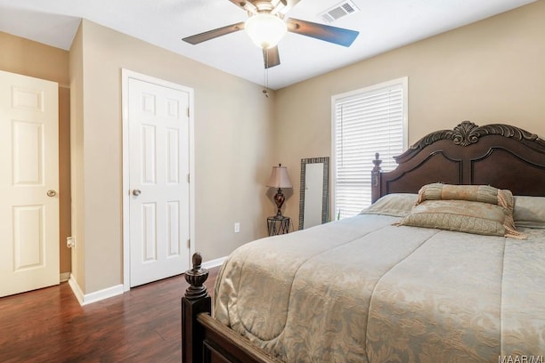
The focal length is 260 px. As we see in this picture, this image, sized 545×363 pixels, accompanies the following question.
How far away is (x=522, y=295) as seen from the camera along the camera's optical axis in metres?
0.72

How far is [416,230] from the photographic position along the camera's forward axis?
67.2 inches

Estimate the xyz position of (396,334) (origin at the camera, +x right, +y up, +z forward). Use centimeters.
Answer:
(34, -42, 71)

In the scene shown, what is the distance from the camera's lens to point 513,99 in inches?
87.9

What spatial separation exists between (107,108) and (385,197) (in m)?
2.81

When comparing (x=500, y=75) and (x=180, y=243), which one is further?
(x=180, y=243)

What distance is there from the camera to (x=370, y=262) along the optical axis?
39.7 inches

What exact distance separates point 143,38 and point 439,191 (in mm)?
3153

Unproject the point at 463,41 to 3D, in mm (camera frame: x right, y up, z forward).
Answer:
(1807, 1327, 2466)

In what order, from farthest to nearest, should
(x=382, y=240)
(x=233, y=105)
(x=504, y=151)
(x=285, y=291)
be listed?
1. (x=233, y=105)
2. (x=504, y=151)
3. (x=382, y=240)
4. (x=285, y=291)

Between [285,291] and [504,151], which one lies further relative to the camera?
[504,151]

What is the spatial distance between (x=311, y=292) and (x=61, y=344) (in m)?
1.85

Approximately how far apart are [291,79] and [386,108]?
145cm

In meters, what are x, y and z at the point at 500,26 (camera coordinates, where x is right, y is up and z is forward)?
(2.00, 1.37, 2.29)

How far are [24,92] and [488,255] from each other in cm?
383

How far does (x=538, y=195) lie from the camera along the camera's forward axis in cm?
204

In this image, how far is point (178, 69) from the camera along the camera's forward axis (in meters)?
3.01

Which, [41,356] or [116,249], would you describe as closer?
[41,356]

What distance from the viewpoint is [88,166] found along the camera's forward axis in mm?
2330

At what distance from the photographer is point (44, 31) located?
249cm

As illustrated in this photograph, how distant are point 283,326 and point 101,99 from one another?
2.55 metres

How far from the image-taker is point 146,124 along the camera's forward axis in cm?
273

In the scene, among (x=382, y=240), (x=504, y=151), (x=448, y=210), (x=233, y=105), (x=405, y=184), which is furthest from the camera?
(x=233, y=105)
